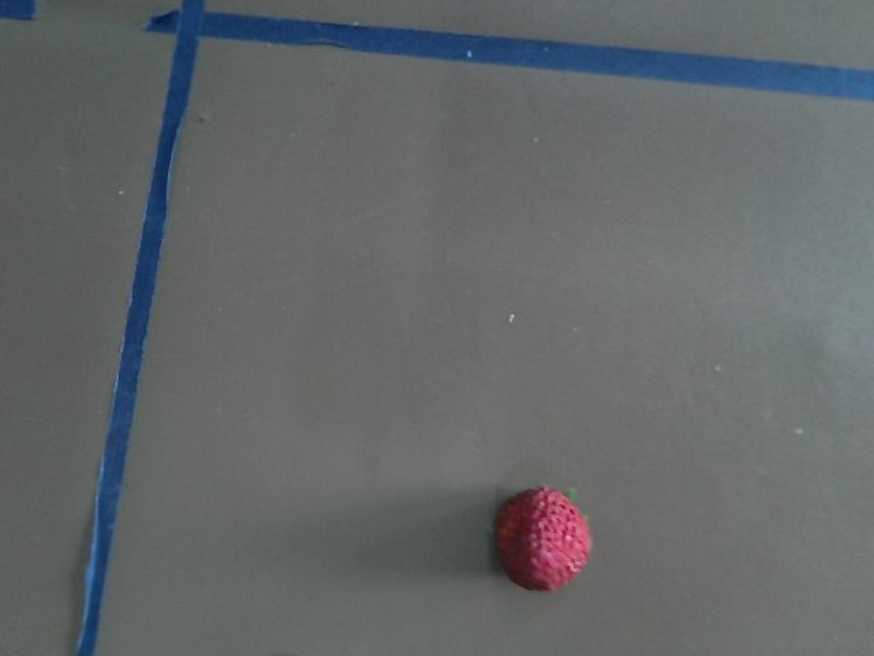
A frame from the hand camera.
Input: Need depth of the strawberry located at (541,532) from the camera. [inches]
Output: 7.6 in
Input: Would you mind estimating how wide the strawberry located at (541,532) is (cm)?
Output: 3.0 cm
